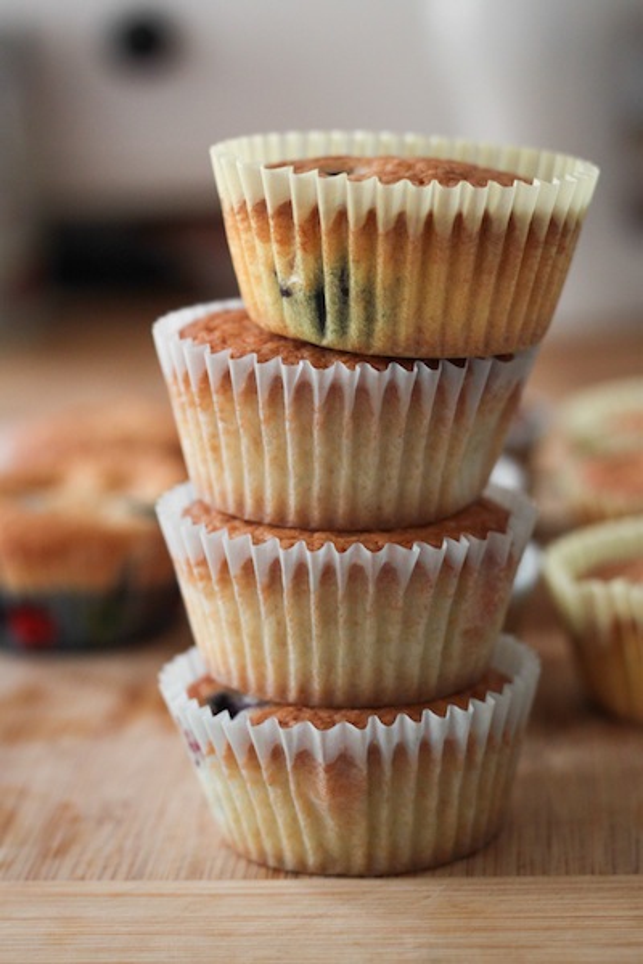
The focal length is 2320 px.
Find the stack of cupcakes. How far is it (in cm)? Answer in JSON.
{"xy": [360, 494], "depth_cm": 41.8}
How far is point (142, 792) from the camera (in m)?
0.474
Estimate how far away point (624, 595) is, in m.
0.496
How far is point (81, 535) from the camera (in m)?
0.548
